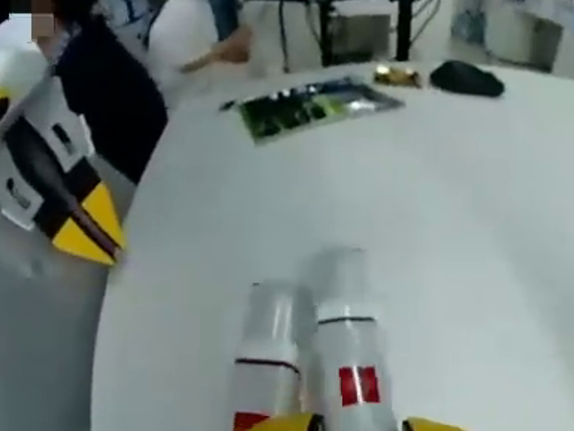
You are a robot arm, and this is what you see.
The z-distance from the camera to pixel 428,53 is 1.661 m.
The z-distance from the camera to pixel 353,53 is 2.165 m.
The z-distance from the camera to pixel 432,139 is 0.265 m.
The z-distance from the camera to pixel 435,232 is 0.187 m.
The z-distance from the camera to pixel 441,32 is 1.558 m.
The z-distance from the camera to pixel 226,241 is 0.214 m.
